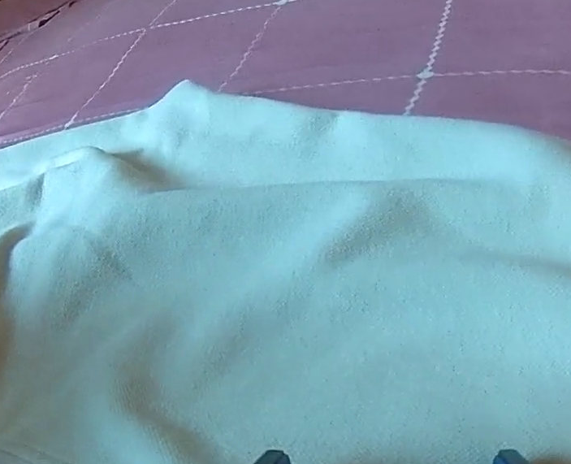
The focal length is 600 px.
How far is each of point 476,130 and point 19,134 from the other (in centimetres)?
44.0

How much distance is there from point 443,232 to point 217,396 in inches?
4.06

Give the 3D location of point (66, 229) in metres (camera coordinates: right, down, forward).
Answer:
(-0.120, -0.004, 0.318)

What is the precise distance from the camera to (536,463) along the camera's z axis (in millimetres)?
148

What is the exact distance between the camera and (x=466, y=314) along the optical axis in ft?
0.637

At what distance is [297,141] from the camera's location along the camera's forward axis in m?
0.312

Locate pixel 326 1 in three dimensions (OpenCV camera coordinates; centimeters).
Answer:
(2.8, -19.9, 49.8)

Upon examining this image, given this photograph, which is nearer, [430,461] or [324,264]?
[430,461]

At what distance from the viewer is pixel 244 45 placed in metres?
0.484

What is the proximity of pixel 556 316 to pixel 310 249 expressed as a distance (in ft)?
0.329

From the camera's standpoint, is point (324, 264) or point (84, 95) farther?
point (84, 95)

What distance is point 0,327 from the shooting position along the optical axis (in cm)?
28.0

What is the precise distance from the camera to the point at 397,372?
0.620 ft

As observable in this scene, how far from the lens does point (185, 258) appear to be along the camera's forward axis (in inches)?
10.50

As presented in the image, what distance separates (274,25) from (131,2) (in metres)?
0.307

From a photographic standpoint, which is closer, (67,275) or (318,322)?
(318,322)

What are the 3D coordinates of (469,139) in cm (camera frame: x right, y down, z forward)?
(7.8, -4.2, 25.6)

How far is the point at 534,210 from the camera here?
0.712ft

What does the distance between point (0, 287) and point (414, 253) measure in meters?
0.220

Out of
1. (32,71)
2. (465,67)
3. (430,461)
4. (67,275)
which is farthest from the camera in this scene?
(32,71)

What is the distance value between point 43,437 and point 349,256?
0.142 meters

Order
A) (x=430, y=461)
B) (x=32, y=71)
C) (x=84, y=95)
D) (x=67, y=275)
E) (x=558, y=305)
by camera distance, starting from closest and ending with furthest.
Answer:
(x=430, y=461), (x=558, y=305), (x=67, y=275), (x=84, y=95), (x=32, y=71)

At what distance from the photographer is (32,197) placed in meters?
0.360
